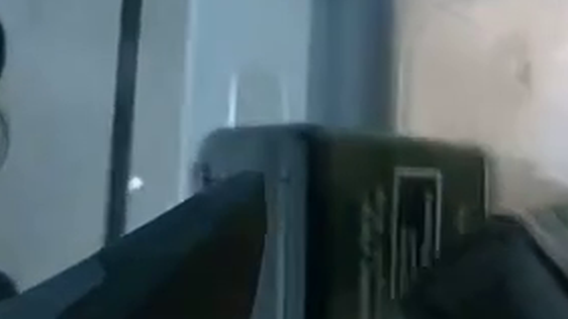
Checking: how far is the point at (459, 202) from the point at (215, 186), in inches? 3.5 inches.
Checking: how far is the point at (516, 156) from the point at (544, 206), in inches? 0.6 inches.
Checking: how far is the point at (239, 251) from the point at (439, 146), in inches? 3.5 inches.
